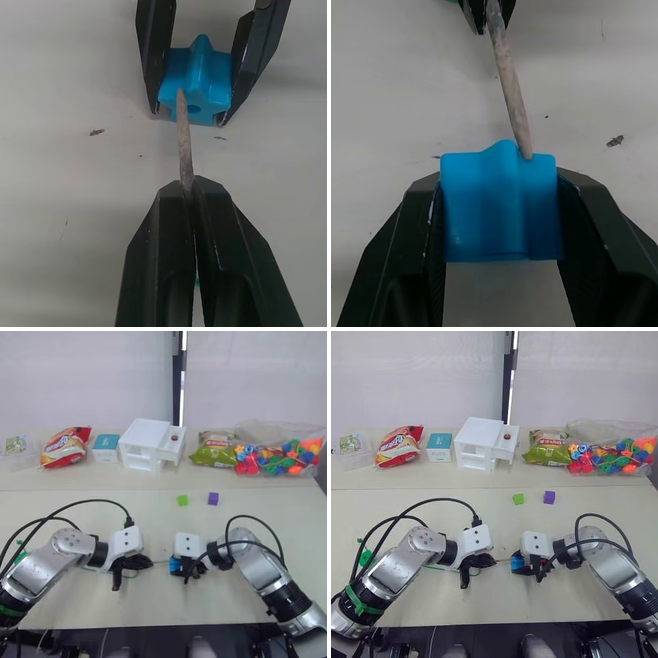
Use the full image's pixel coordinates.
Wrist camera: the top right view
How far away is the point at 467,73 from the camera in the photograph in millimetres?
113

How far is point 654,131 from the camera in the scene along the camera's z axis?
0.115m

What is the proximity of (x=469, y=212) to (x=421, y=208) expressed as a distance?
1.3cm

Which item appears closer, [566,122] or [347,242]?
[347,242]

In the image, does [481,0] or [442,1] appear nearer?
[481,0]

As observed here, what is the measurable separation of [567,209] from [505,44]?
4.8 centimetres

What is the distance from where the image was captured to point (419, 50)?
11.4 centimetres

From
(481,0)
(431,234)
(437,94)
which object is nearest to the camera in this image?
(431,234)

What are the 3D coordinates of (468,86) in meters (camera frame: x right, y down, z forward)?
(-0.009, -0.028, 0.112)

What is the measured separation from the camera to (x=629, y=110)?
0.383 feet

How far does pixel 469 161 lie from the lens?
8.2cm

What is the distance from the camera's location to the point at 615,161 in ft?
0.361

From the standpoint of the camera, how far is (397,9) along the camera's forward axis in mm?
119

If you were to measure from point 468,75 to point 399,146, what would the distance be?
3.6 centimetres

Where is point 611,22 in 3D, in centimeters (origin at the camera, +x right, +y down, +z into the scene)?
(4.7, -5.7, 12.7)

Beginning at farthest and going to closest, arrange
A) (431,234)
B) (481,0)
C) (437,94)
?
1. (437,94)
2. (481,0)
3. (431,234)

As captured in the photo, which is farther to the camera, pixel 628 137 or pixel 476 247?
pixel 628 137

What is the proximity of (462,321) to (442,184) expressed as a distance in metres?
0.039

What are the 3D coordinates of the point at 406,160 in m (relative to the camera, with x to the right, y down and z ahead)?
(-0.029, -0.001, 0.101)

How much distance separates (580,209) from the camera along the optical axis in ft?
0.234

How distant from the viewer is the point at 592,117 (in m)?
0.114

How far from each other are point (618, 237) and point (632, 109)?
0.224 ft
